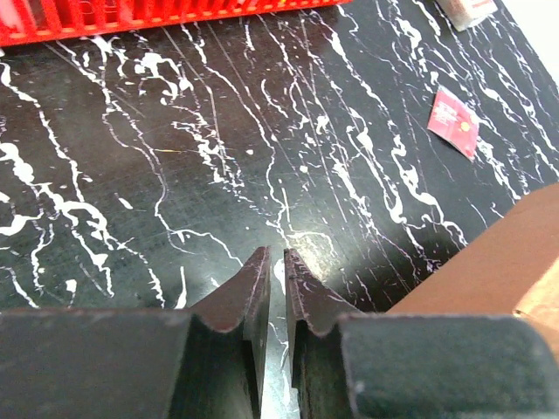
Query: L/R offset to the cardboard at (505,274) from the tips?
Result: 114 mm to the right.
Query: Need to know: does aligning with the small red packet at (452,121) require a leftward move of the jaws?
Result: Nope.
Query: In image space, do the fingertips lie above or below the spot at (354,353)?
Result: Above.
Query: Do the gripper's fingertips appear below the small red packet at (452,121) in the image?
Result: Yep.
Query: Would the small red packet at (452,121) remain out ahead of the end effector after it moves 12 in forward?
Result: Nope.
